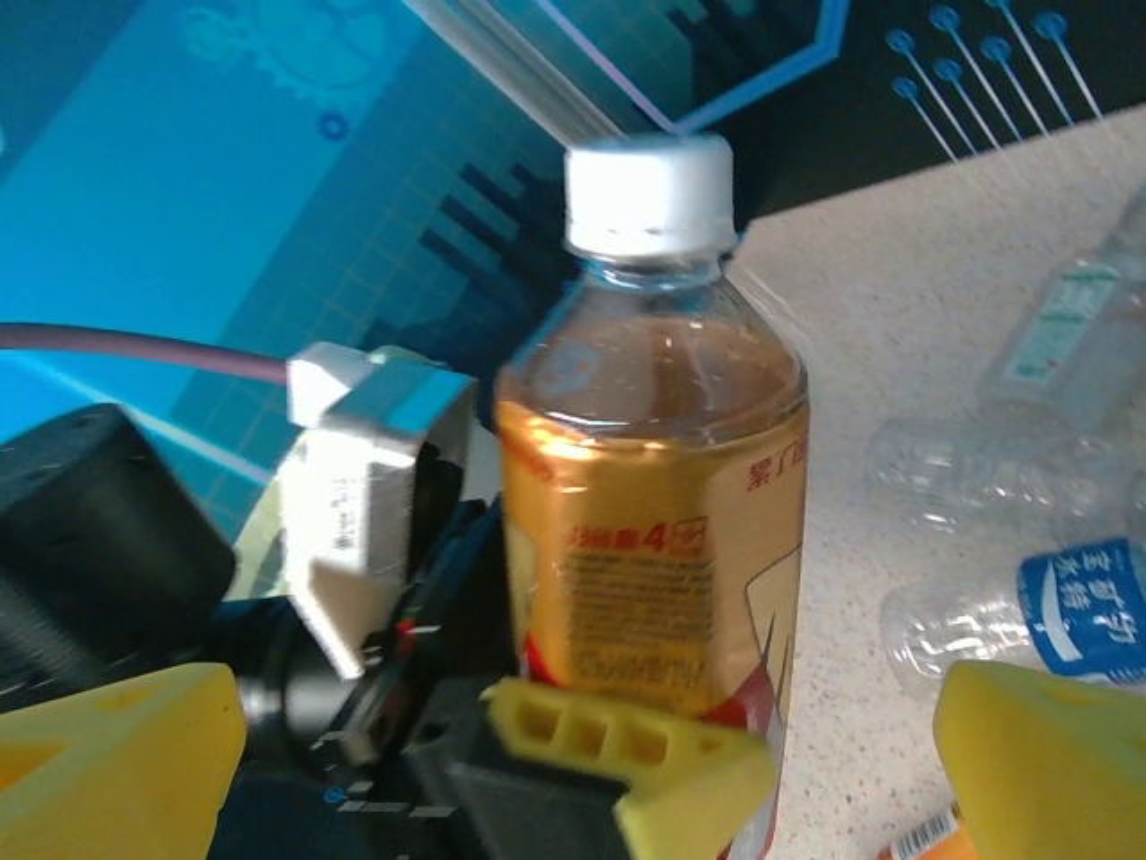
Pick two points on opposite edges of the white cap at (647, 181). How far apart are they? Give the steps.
True span ≈ 2.3 cm
Edges: (646, 135), (651, 256)
Span in pixels = √((651 - 646)² + (256 - 135)²) = 121 px
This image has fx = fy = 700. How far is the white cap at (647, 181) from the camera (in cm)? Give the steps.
Distance = focal length × true span / span in pixels = 700 × 2.3 / 121 = 13.3 cm
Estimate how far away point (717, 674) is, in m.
0.150
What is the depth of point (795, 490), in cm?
14.1
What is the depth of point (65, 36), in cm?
57.9
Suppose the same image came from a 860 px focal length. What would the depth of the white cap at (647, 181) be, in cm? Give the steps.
Distance = focal length × true span / span in pixels = 860 × 2.3 / 121 = 16.3 cm
